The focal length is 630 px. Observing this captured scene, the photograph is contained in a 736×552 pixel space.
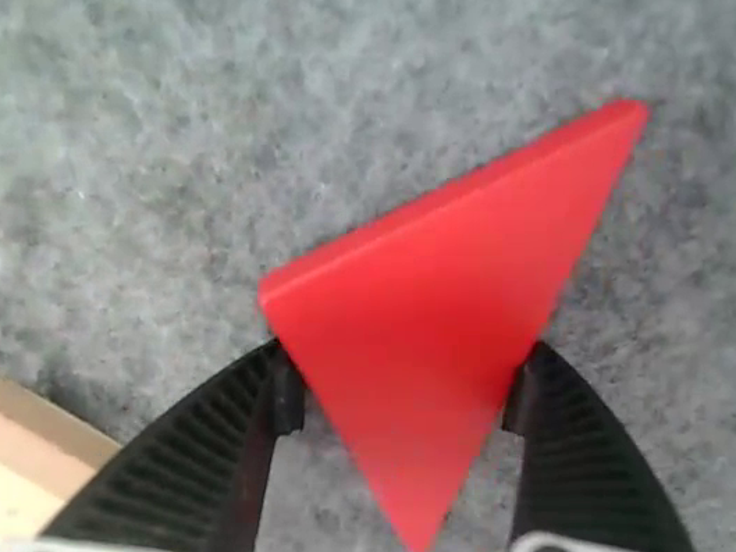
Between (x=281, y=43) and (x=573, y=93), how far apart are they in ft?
0.167

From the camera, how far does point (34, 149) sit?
4.26 inches

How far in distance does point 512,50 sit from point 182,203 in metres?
0.063

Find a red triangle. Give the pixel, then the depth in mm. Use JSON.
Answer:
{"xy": [458, 270], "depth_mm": 118}

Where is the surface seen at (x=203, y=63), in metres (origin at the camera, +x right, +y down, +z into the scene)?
(-0.027, -0.036, 0.104)

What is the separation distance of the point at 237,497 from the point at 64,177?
0.207ft

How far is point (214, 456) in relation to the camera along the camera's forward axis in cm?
9.5

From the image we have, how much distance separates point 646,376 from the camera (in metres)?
0.135

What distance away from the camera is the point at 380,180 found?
0.114 m

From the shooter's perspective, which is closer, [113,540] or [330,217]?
[113,540]

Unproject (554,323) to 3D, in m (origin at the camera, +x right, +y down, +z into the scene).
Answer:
(0.037, 0.009, 0.129)

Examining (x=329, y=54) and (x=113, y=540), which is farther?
(x=329, y=54)

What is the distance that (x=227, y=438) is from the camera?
0.099m

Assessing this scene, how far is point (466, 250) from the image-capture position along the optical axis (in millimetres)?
117

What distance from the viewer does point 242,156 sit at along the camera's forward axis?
0.110 meters

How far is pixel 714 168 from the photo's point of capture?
117 mm

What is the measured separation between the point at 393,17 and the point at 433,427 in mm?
77
